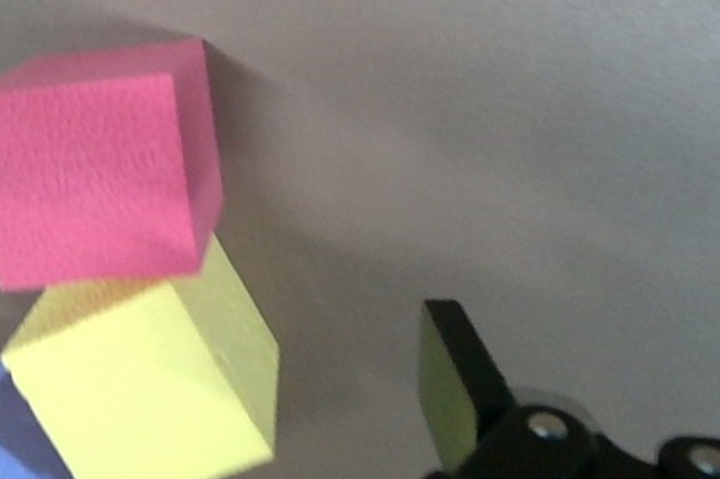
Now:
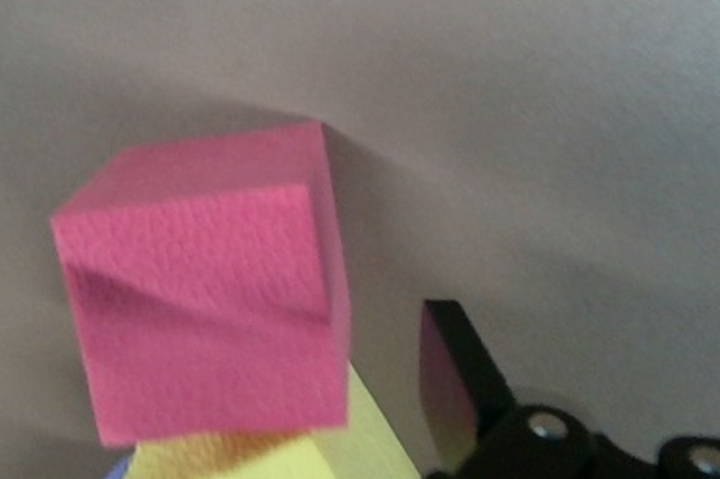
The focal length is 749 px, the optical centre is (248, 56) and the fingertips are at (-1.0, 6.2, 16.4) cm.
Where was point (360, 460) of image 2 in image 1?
[217, 314]
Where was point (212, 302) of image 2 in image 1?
[92, 170]
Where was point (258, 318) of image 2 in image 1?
[130, 183]
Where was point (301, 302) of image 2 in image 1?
[164, 171]
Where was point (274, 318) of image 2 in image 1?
[142, 183]
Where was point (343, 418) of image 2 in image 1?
[197, 269]
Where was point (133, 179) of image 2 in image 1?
[35, 73]
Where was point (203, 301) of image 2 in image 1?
[84, 168]
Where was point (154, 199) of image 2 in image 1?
[48, 84]
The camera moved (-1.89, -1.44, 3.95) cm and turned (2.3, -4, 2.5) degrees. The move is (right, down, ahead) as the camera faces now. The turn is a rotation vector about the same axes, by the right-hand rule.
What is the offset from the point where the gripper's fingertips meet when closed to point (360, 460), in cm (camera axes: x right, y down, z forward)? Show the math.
In image 1: (217, 314)
Lens distortion: small
With the camera's turn undone = (217, 314) rotated by (-2.3, 4, -2.5) degrees = (281, 348)
Shift in y = 348 - 460 = -112 px
Pixels from centre = 348 - 56 = 292 px
Depth = (focal length * move down - pixels from centre * move ahead) / shift = (749 * (-1.44) - 292 * 3.95) / (-112) = (-1078.56 - 1153.4) / (-112) = -2231.96 / (-112) = 19.9 cm
Right of the camera ≈ 3.0 cm
Down from the camera ≈ 10.9 cm
Offset = (right, down, depth) - fingertips = (3.0, 10.9, 19.9) - (-1.0, 6.2, 16.4) = (4.0, 4.7, 3.5) cm
Between the fingers? no
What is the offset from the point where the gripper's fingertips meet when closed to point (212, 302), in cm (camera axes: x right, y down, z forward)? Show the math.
In image 1: (92, 170)
Lens distortion: small
With the camera's turn undone = (92, 170) rotated by (-2.3, 4, -2.5) degrees = (151, 205)
Shift in y = 205 - 302 = -97 px
Pixels from centre = 205 - 56 = 149 px
Depth = (focal length * move down - pixels from centre * move ahead) / shift = (749 * (-1.44) - 149 * 3.95) / (-97) = (-1078.56 - 588.55) / (-97) = -1667.11 / (-97) = 17.2 cm
Right of the camera = (x - centre x) * depth / focal length = (212 - 248) * 17.2 / 749 = -0.8 cm
Down from the camera = (y - centre y) * depth / focal length = (302 - 56) * 17.2 / 749 = 5.6 cm
Offset = (right, down, depth) - fingertips = (-0.8, 5.6, 17.2) - (-1.0, 6.2, 16.4) = (0.2, -0.6, 0.8) cm
Between the fingers? maybe
